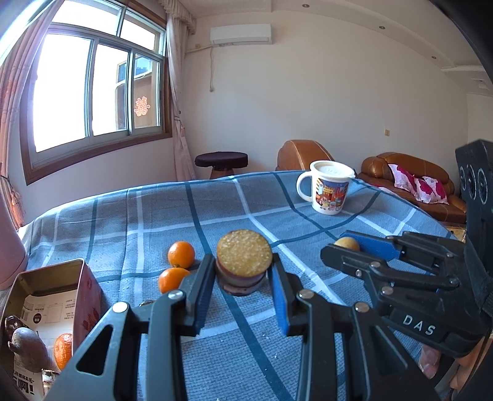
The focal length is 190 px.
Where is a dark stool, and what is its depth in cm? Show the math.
Pixel: (223, 162)
Opposite edges: (202, 167), (247, 160)
Apparent size = √((247 - 202)² + (167 - 160)²) = 46 px
True size ≈ 50.4 cm
Distance from the camera = focal length · true size / apparent size = 190 · 50.4 / 46 = 208.2 cm
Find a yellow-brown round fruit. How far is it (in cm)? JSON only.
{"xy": [348, 242], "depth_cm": 13.2}
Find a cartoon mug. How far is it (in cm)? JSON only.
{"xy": [331, 177], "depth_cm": 33.3}
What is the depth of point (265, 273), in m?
0.10
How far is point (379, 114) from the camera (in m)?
1.88
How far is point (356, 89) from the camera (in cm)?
179.4
